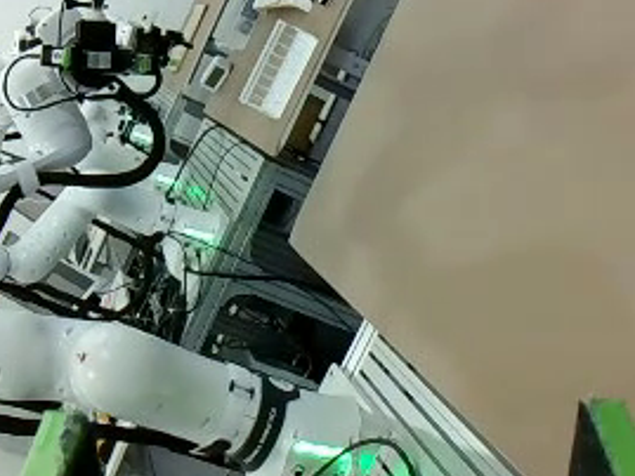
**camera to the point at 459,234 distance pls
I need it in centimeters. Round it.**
The camera is 82 cm from the point at 459,234.

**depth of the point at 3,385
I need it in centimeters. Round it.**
93 cm from the camera.

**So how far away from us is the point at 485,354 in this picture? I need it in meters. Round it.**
The point at 485,354 sits about 0.70 m away.

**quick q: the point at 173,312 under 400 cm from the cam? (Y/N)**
Y

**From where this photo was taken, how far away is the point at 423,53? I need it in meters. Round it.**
Roughly 1.06 m.

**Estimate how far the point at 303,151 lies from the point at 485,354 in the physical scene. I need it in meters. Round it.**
Approximately 1.42 m.

